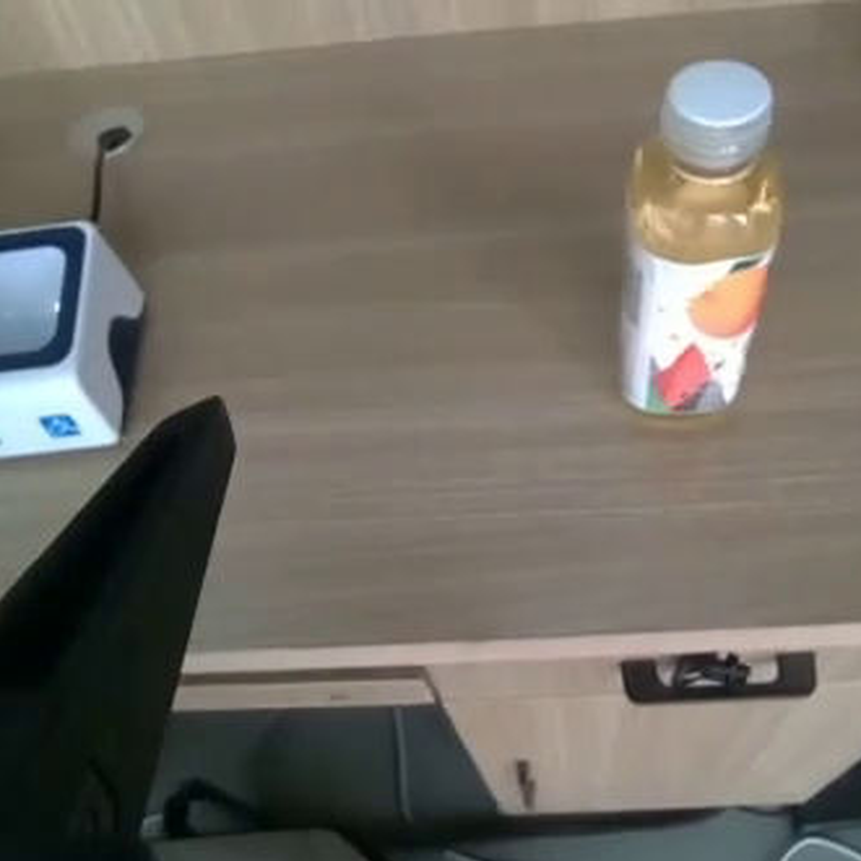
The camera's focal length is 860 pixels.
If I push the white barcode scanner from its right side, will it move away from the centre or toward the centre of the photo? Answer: away from the centre
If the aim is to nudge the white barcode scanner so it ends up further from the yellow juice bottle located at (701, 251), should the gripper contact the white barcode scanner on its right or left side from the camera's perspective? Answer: right
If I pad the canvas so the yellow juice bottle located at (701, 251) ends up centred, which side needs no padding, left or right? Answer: left
